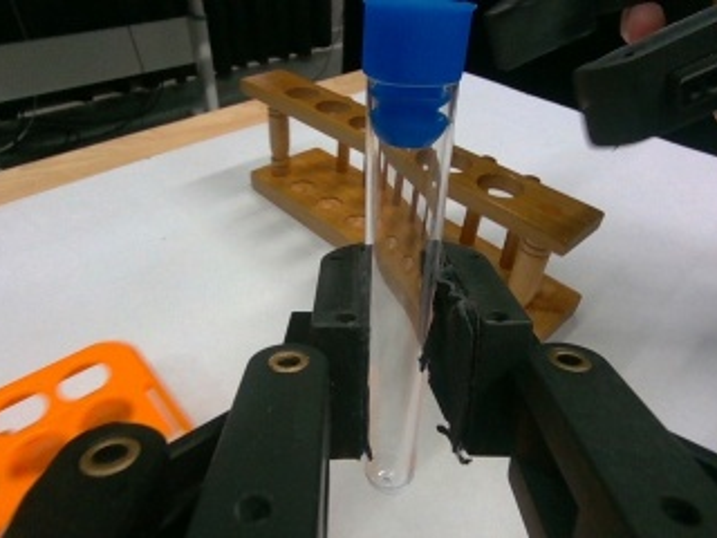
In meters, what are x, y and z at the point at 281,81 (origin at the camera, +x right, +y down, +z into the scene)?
(-0.052, -0.127, 0.329)

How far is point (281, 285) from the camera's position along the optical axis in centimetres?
29.8

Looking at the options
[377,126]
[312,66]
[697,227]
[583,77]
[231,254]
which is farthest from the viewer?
[312,66]

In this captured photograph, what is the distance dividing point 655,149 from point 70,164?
0.549 meters

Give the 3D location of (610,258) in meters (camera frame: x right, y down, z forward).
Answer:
(0.172, -0.007, 0.332)

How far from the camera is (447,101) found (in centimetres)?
6.4

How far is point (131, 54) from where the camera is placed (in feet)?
5.185

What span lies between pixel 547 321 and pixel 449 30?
0.762 feet

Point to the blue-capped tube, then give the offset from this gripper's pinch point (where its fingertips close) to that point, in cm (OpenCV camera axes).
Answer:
(406, 225), offset (-0.1, -1.4, -3.9)

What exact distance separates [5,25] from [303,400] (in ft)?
6.606

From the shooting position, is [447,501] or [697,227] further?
[697,227]

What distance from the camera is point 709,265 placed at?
1.088 ft

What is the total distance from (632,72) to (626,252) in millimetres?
245

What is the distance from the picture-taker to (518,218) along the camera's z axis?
21.3 cm

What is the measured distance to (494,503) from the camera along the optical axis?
0.201m

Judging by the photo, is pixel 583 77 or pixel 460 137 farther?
pixel 460 137

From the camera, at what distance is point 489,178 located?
24.2cm

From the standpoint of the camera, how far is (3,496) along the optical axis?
0.148 metres
